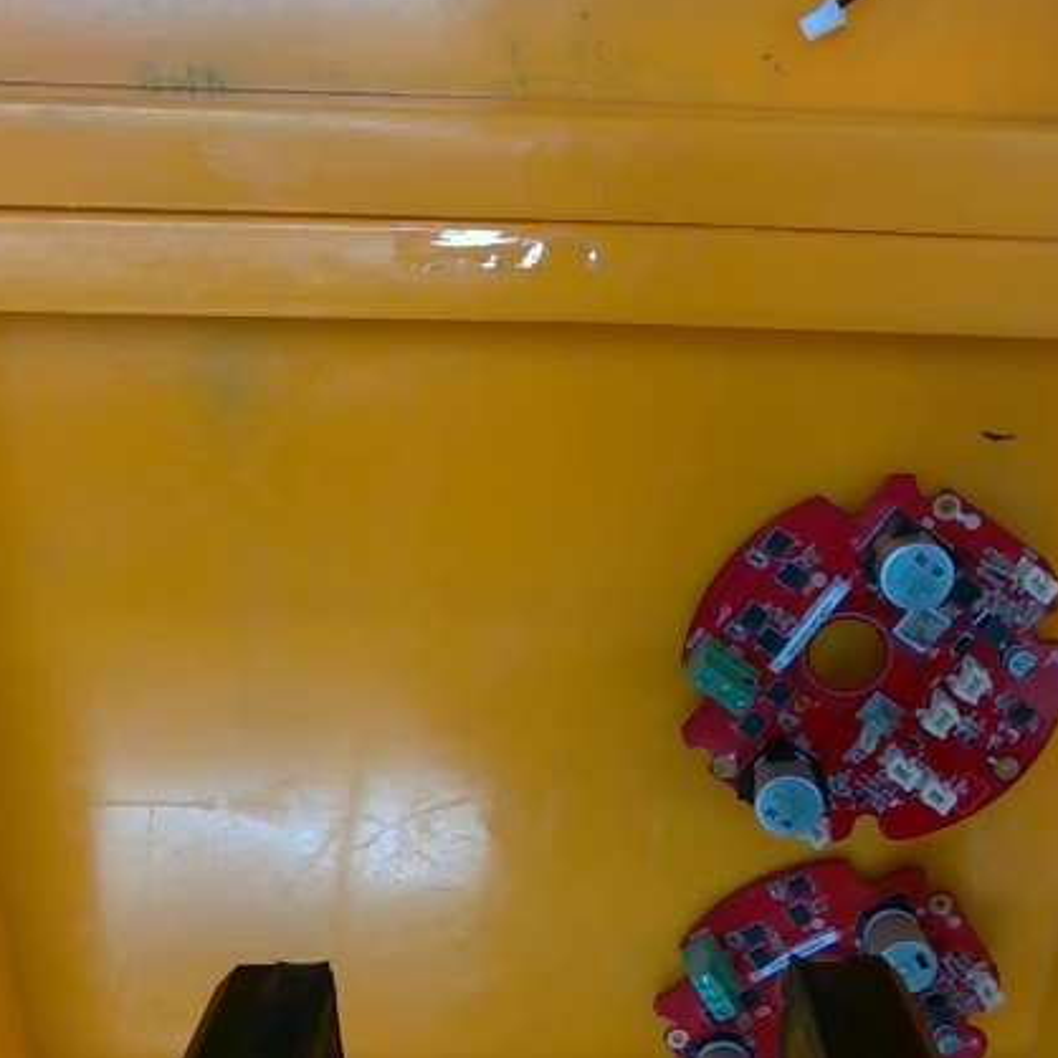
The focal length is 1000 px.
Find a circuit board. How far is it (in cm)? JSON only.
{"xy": [960, 689], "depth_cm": 23.9}
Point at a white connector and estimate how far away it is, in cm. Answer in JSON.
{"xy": [831, 16], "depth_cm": 19.5}
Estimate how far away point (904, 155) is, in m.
0.15
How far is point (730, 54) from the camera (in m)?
0.20
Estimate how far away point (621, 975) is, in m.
0.28
